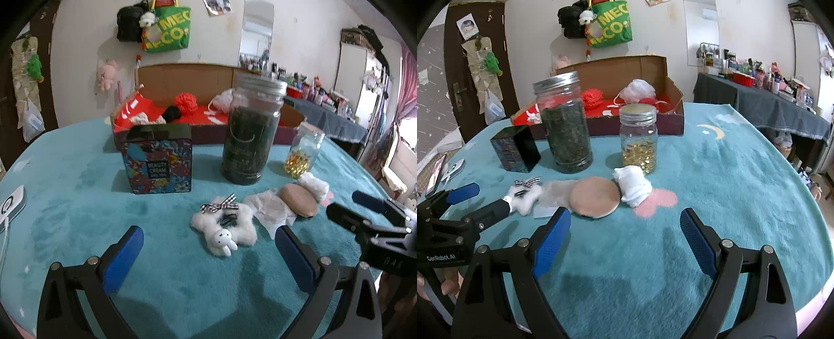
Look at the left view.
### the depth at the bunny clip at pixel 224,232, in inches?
4.7in.

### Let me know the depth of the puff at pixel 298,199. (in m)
0.159m.

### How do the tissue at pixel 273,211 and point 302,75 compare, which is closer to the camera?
The tissue at pixel 273,211.

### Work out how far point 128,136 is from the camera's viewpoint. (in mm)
134mm.

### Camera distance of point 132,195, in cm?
16.3cm.

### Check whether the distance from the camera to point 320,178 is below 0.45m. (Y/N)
Y.

